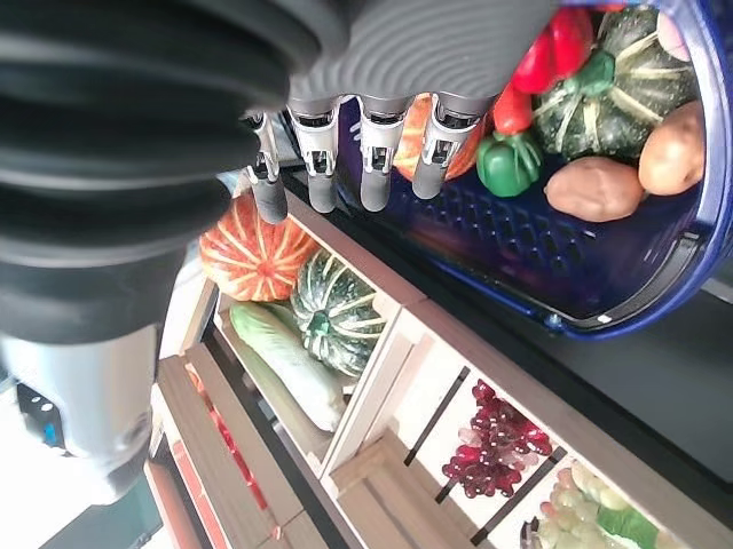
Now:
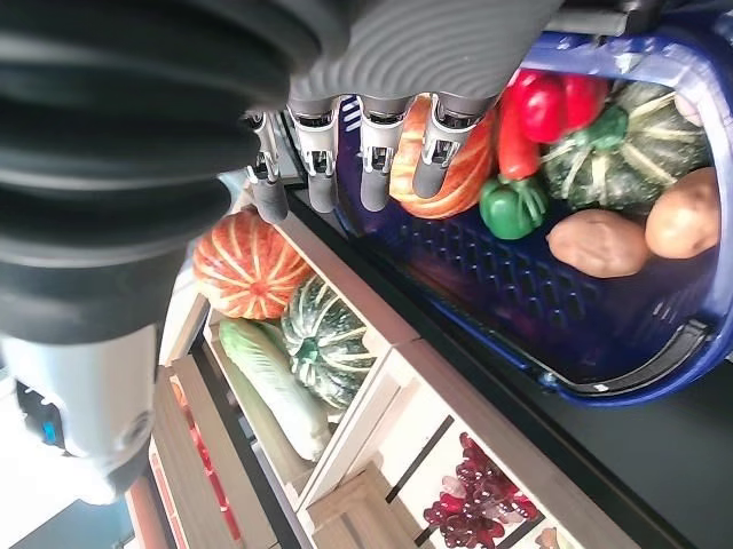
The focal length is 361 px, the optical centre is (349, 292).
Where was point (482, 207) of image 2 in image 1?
[480, 167]
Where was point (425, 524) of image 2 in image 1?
[444, 480]
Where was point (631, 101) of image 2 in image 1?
[617, 44]
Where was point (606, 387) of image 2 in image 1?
[609, 317]
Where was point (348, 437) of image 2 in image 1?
[364, 401]
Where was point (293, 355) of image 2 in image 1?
[305, 329]
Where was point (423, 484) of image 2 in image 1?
[439, 443]
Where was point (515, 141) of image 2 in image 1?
[508, 94]
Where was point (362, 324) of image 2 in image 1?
[370, 290]
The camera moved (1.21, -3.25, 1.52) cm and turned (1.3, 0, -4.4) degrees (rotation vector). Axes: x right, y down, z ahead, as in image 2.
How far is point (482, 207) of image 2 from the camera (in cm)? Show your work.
Same point in image 1: (480, 167)
Lens distortion: small
Without the rotation = (480, 167) rotated by (-1.3, 0, 4.4) degrees = (488, 186)
Disparity in y = 186 − 207 = -21 px
Pixels from centre = 186 − 292 = -106 px
Depth = (focal length × move down − pixels from centre × move ahead) / disparity = (361 × (-3.25) − (-106) × 1.52) / (-21) = (-1173.25 − (-161.12)) / (-21) = -1012.13 / (-21) = 48.2 cm
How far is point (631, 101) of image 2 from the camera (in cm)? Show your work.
Same point in image 1: (617, 44)
Lens distortion: small
Without the rotation = (617, 44) rotated by (-1.3, 0, 4.4) degrees = (631, 77)
Disparity in y = 77 − 101 = -24 px
Pixels from centre = 77 − 292 = -215 px
Depth = (focal length × move down − pixels from centre × move ahead) / disparity = (361 × (-3.25) − (-215) × 1.52) / (-24) = (-1173.25 − (-326.8)) / (-24) = -846.45 / (-24) = 35.3 cm
